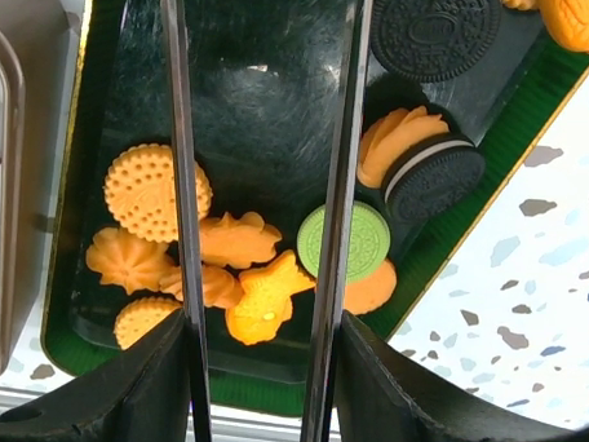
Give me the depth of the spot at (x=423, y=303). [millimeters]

300

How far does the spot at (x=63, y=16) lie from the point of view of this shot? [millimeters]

191

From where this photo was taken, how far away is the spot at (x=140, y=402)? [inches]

3.1

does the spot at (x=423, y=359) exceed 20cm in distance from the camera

yes

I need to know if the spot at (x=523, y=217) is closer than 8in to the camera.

no

